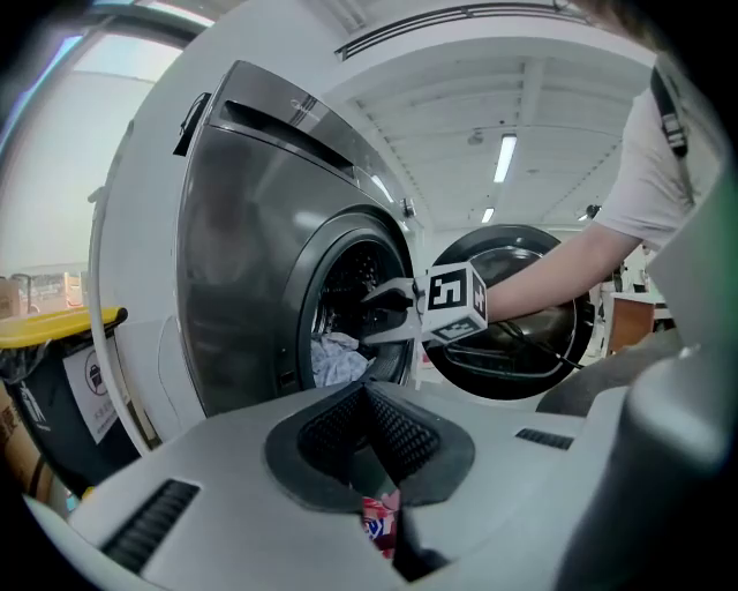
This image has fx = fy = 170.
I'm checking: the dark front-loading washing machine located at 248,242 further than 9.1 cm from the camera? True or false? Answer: True.
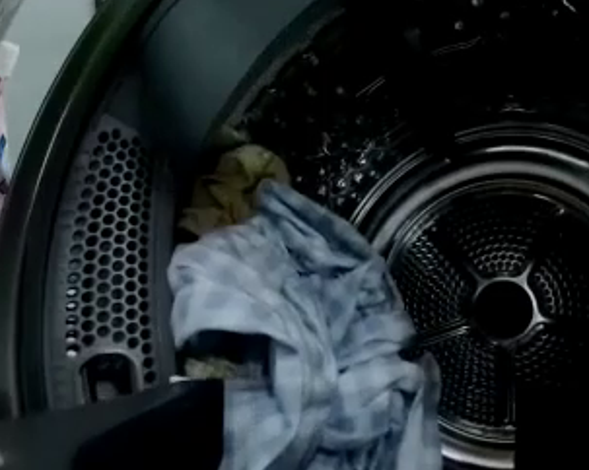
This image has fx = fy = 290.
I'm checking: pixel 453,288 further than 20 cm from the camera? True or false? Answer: True.
